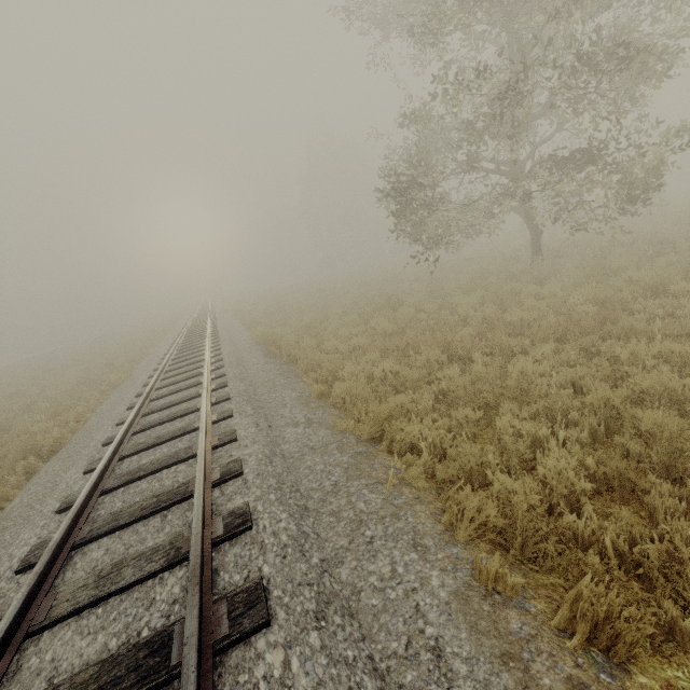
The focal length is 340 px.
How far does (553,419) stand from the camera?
476 centimetres

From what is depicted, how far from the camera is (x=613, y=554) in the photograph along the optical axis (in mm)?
2861

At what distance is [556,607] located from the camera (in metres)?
2.58

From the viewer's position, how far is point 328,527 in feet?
11.3

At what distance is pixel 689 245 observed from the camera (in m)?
11.1

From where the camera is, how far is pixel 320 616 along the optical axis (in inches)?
98.7

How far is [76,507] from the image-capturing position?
4.32 metres

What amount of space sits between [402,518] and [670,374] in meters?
4.30

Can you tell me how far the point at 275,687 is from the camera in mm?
2109

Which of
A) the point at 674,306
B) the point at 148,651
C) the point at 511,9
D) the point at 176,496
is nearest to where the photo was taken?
the point at 148,651

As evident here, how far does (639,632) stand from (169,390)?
9.66m

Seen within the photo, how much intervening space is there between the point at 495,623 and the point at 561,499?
161 centimetres

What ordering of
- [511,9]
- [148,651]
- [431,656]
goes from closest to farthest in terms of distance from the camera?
[431,656]
[148,651]
[511,9]

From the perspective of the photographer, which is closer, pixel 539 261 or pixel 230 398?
pixel 230 398

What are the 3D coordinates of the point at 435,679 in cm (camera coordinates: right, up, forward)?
(54, -200, 206)

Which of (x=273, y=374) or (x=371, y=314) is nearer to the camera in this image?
(x=273, y=374)

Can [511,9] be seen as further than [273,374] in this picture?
Yes

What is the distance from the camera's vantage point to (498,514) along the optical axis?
2949 mm

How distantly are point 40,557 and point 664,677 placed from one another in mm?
5654

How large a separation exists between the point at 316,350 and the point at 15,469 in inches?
297

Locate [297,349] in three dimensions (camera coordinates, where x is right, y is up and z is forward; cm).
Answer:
(-157, -16, 1128)

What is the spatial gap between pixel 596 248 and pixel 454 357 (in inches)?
405

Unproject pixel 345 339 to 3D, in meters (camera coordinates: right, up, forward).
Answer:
(0.02, 0.19, 11.19)
